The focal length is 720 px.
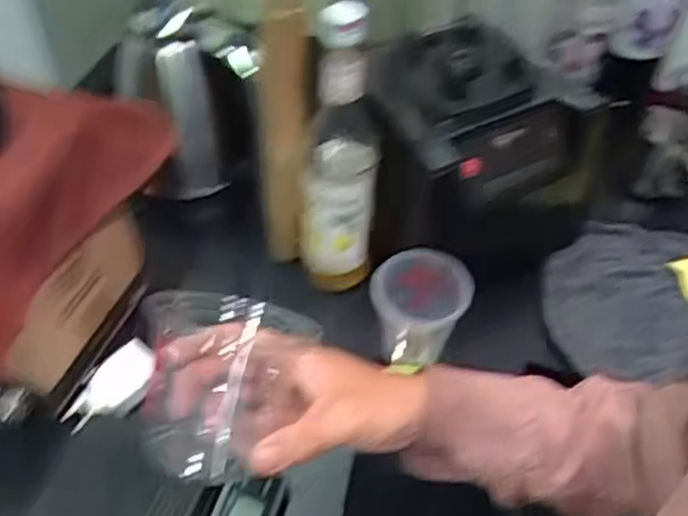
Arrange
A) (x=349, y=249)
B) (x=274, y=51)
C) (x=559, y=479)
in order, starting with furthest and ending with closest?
(x=349, y=249) → (x=274, y=51) → (x=559, y=479)

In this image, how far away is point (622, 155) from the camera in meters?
0.879

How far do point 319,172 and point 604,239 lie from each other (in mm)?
390

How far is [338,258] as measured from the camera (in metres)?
0.754

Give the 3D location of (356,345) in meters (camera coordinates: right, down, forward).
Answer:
(0.015, 0.100, 0.832)

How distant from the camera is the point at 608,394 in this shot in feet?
1.542

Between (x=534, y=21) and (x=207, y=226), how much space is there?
1.738 ft

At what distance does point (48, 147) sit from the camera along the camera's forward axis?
0.597 meters

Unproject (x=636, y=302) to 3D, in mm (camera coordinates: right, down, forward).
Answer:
(322, 49, 806)

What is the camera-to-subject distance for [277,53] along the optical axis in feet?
1.793

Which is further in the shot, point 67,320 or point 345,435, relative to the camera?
point 67,320

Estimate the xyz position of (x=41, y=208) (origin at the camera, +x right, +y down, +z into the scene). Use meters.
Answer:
(-0.250, -0.041, 0.593)

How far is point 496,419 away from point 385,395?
77mm

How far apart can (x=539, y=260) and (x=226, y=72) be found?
435mm

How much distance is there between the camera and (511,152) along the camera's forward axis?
28.45 inches

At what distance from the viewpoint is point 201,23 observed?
668mm

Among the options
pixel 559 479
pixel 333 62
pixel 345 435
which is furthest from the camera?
pixel 333 62

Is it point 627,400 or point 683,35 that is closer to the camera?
point 627,400

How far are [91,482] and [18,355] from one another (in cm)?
13.6

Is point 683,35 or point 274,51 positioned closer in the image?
point 274,51

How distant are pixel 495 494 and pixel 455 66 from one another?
16.44 inches

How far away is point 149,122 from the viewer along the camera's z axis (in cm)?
66.7

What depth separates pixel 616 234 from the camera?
88.0cm
